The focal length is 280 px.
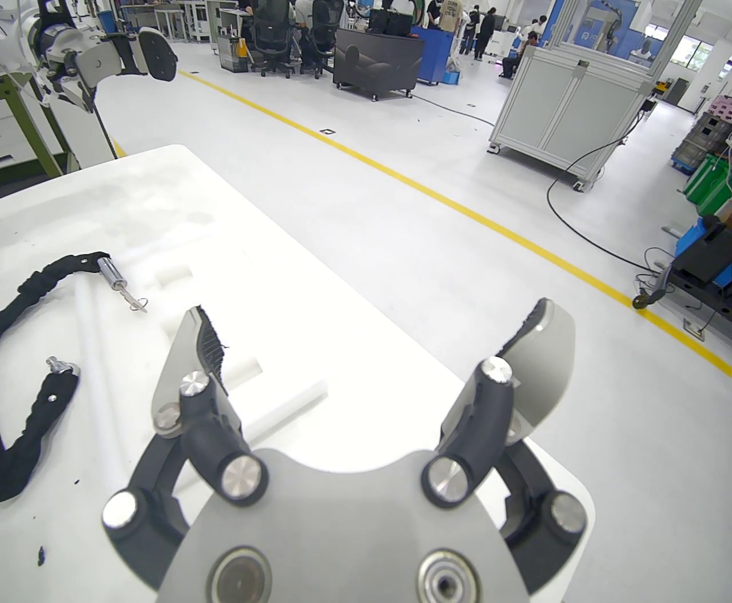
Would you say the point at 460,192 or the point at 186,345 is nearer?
the point at 186,345

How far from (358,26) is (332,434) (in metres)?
4.80

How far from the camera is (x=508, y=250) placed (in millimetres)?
1541

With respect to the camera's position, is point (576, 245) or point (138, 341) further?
point (576, 245)

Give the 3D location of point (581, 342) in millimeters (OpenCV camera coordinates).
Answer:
(1016, 222, 1167)

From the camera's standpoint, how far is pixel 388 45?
2.83 meters

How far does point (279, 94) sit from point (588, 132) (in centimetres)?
299.2

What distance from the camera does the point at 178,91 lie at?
275.4cm

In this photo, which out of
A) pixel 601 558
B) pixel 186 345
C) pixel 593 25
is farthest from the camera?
pixel 593 25

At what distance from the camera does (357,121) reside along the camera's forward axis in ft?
8.60

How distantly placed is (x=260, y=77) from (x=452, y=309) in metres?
3.86

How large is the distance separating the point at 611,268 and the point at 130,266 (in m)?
2.25

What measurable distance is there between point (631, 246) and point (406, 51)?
3111 millimetres

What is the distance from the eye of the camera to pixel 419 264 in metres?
1.37

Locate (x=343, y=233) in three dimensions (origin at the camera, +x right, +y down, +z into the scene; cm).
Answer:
(-6.5, -31.4, 145.9)

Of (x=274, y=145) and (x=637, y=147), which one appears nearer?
(x=274, y=145)

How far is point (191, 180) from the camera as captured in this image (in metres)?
0.55

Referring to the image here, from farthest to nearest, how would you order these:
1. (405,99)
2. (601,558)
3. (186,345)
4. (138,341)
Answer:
(405,99)
(601,558)
(138,341)
(186,345)

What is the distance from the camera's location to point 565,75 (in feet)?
5.99

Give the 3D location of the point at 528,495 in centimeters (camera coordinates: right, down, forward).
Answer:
(4.7, 5.5, 6.9)

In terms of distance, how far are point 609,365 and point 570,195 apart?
1746mm

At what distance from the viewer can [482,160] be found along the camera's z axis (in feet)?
7.84

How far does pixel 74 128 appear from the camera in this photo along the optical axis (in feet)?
5.44
